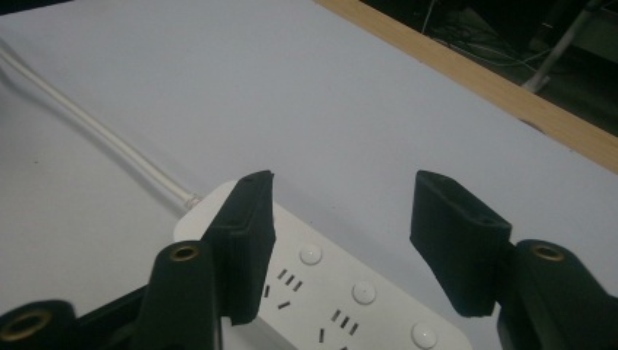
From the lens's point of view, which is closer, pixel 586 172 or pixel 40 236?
pixel 40 236

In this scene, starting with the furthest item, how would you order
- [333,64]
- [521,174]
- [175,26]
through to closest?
[175,26] → [333,64] → [521,174]

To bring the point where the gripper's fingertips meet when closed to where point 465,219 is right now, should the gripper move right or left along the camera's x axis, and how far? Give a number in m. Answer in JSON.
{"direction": "right", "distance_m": 0.028}

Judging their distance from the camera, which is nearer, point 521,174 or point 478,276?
point 478,276

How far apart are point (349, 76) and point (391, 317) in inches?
10.85

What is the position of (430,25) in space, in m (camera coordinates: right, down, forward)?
(0.669, -0.818, 1.710)

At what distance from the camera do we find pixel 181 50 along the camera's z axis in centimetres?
38.8

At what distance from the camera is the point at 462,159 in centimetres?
31.1

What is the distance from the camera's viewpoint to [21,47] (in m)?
0.369

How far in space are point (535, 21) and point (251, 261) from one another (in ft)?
6.251

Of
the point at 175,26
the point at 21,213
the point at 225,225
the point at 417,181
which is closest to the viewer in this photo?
the point at 225,225

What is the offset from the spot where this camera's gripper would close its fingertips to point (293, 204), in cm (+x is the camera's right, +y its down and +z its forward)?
(-2.1, 1.6, 15.5)

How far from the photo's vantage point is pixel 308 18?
451 mm

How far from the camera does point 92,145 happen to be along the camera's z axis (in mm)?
290

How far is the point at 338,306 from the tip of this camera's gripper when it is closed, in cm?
10.6

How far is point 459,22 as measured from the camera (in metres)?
1.748

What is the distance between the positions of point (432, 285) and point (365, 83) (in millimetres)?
233

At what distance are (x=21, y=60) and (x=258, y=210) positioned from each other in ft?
1.415

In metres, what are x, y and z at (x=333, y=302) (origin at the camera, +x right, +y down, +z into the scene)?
(0.015, 0.077, 0.192)

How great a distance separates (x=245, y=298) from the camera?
0.240 ft

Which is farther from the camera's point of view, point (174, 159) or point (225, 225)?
point (174, 159)

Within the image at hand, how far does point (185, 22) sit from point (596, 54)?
1.764 meters

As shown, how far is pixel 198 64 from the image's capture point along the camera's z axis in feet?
1.223

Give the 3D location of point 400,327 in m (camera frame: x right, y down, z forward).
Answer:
(0.055, 0.090, 0.187)

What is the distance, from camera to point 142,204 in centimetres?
25.7

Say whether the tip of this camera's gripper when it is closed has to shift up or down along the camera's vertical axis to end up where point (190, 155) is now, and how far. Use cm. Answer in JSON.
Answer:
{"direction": "up", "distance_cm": 2.7}

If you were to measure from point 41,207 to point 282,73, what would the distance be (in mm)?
263
